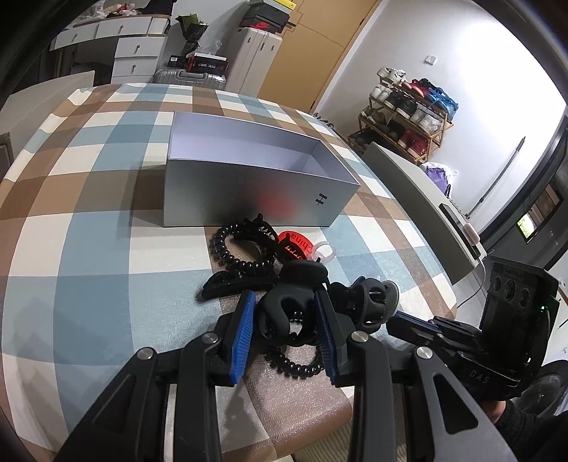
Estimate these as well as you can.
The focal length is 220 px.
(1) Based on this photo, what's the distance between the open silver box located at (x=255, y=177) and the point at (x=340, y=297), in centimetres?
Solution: 10.6 centimetres.
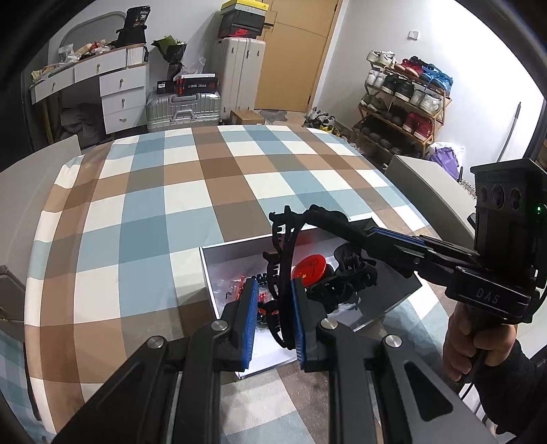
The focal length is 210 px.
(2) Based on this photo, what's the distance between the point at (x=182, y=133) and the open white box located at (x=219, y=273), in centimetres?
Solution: 38.0 centimetres.
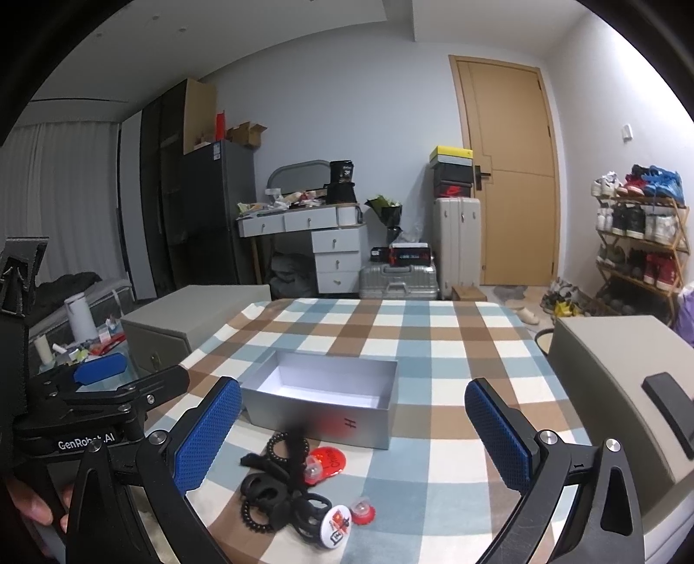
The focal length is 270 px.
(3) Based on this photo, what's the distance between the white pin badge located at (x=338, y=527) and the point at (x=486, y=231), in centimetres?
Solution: 230.6 centimetres.
